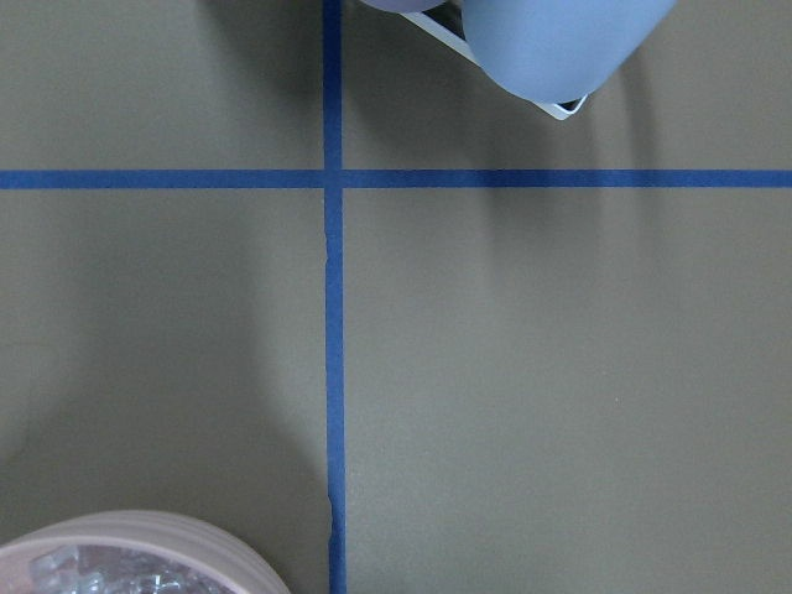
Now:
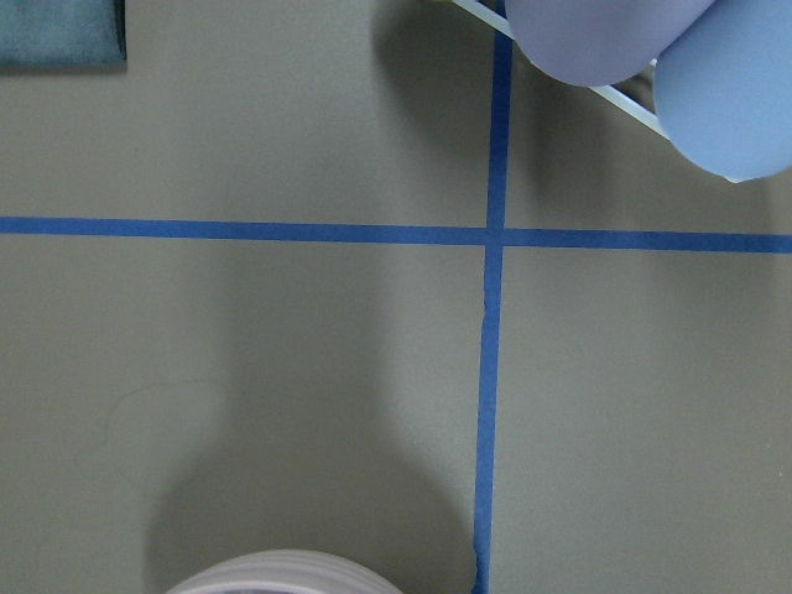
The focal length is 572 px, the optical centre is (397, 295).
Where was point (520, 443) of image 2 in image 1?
[369, 387]
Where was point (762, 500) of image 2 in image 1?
[603, 427]
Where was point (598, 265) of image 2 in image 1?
[436, 204]
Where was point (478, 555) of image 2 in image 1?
[333, 503]
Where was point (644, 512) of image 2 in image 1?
[493, 447]
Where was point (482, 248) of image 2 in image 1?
[321, 190]
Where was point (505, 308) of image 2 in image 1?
[347, 251]
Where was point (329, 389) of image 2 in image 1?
[170, 343]
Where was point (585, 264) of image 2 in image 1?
[424, 203]
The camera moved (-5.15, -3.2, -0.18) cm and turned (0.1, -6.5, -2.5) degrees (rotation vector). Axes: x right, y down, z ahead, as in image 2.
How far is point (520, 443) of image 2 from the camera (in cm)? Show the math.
In image 1: (369, 387)
Lens distortion: small
With the camera's turn undone = (369, 387) rotated by (-0.1, 6.5, 2.5) degrees = (430, 388)
Disparity in x = 430 - 520 = -90 px
Pixels from centre = 430 - 397 = 33 px
Depth = (focal length · move right - pixels from centre · move ahead) / disparity = (572 · (-5.15) - 33 · (-0.18)) / (-90) = (-2945.8 - (-5.94)) / (-90) = -2939.86 / (-90) = 32.7 cm
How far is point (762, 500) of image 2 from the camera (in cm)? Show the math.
In image 1: (603, 427)
Lens distortion: small
With the camera's turn undone = (603, 427) rotated by (-0.1, 6.5, 2.5) degrees = (673, 445)
Disparity in x = 673 - 762 = -89 px
Pixels from centre = 673 - 397 = 276 px
Depth = (focal length · move right - pixels from centre · move ahead) / disparity = (572 · (-5.15) - 276 · (-0.18)) / (-89) = (-2945.8 - (-49.68)) / (-89) = -2896.12 / (-89) = 32.5 cm
